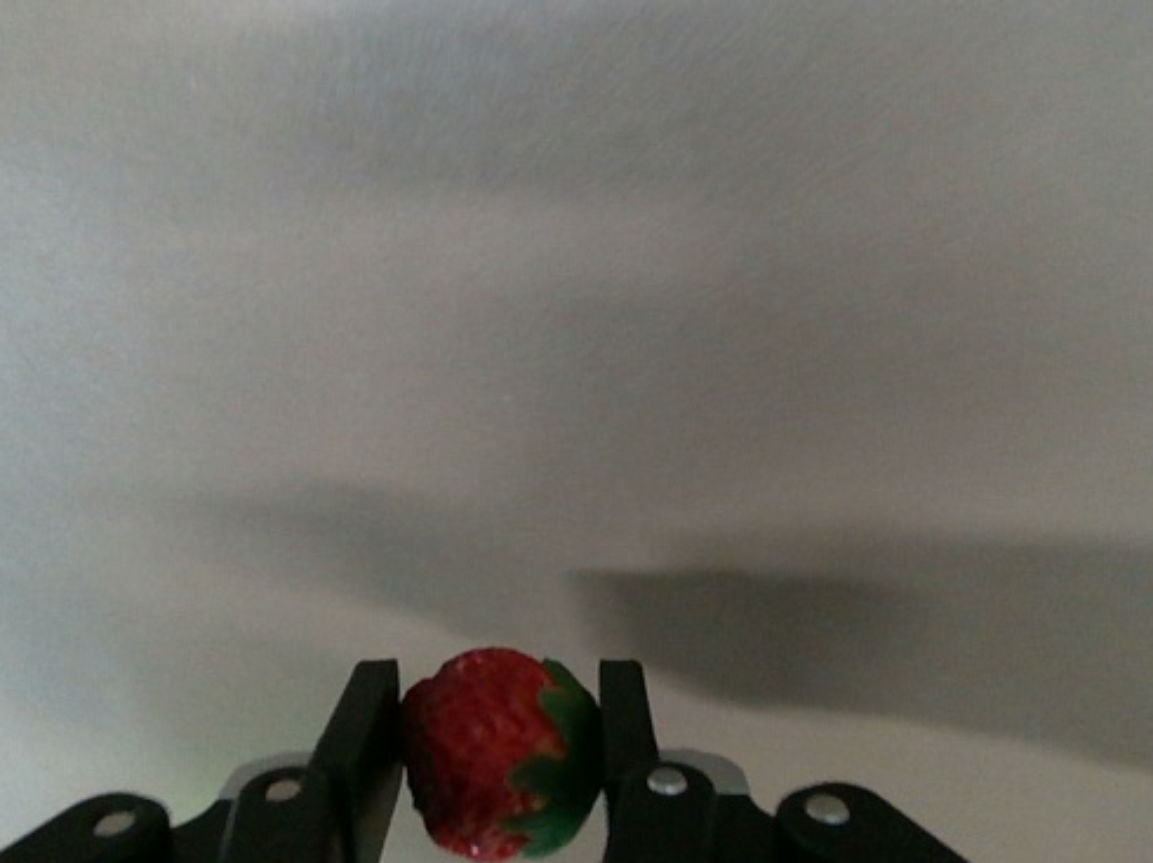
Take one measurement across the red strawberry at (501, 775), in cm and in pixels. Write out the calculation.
Real span ≈ 3.1 cm
Opposite edges: (501, 647), (501, 861)
Span in pixels = 861 − 647 = 214 px
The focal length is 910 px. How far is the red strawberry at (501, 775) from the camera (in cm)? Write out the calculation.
Distance from the camera = focal length × real span ÷ span in pixels = 910 × 3.1 ÷ 214 = 13.2 cm
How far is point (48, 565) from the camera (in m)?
0.275
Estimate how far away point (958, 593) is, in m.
0.151
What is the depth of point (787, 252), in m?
0.140
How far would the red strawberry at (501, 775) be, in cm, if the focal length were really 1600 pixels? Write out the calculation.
Distance from the camera = focal length × real span ÷ span in pixels = 1600 × 3.1 ÷ 214 = 23.2 cm
